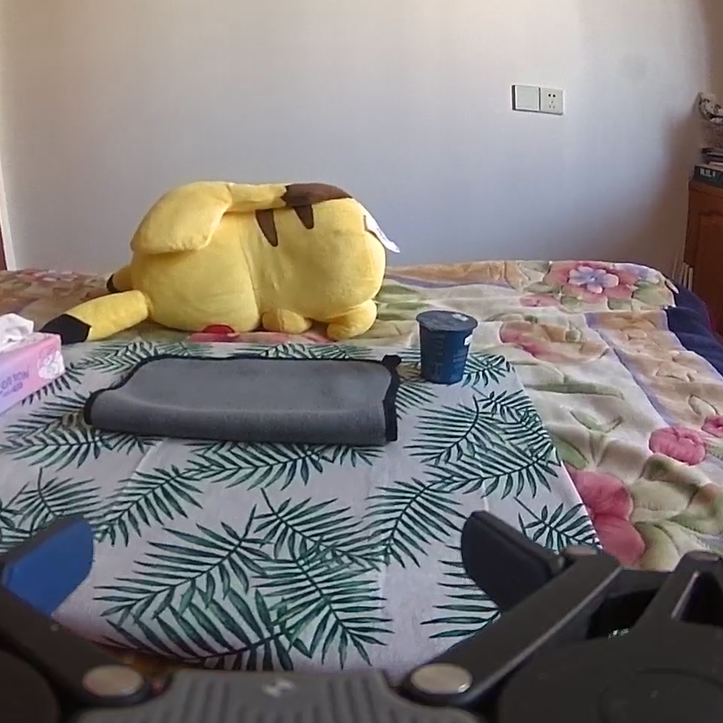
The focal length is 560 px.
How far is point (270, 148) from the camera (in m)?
1.662
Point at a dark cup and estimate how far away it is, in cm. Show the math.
Pixel: (447, 331)
Opposite edges: (447, 311), (447, 383)
Size in the image = 383 − 311 = 72 px
Actual size ≈ 7.8 cm
Depth = focal length × actual size ÷ size in the image = 560 × 7.8 ÷ 72 = 60.7 cm
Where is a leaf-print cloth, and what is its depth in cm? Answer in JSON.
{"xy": [266, 556], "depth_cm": 35.2}
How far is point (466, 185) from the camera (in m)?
1.598
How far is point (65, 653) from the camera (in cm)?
6.0
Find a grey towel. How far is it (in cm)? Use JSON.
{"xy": [224, 399], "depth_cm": 53.6}
